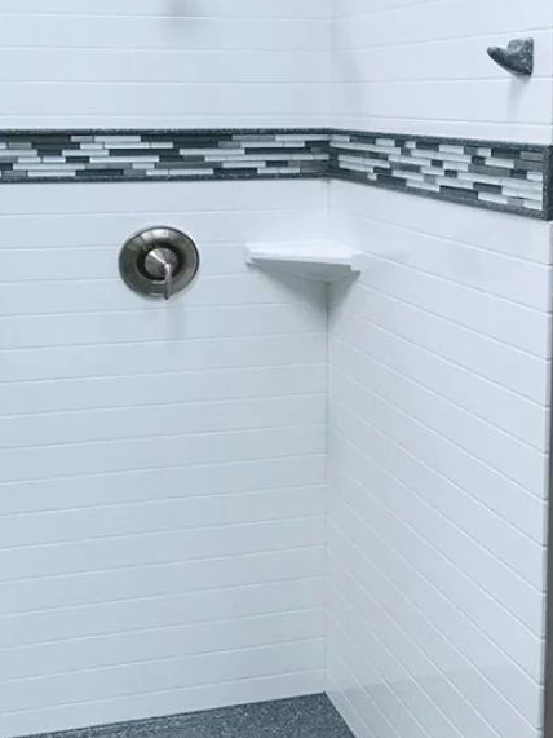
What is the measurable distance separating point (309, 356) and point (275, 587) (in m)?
0.53

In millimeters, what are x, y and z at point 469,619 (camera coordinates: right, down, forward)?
(325, 422, 2030)

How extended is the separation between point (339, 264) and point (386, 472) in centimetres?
44

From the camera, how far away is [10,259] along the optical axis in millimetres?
2431

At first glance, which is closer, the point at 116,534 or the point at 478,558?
the point at 478,558

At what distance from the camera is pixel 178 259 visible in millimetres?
2528

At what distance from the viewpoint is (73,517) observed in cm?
255

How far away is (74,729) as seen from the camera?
2.61m

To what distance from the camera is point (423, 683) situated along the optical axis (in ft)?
7.32

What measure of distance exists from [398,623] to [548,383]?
0.77m

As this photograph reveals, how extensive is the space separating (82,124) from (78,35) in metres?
0.18

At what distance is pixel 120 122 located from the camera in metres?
2.45

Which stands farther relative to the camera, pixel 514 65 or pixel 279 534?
pixel 279 534

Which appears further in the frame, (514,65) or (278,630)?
(278,630)

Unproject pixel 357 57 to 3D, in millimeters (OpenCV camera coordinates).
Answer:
(163, -631, 2423)

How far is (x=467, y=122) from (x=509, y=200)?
21 centimetres

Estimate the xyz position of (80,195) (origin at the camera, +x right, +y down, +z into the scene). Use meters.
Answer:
(-0.40, -0.36, 2.45)

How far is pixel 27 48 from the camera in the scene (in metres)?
2.37

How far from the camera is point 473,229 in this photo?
1.95m

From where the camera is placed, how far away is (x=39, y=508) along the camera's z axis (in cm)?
253

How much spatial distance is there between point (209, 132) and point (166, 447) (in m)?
0.68
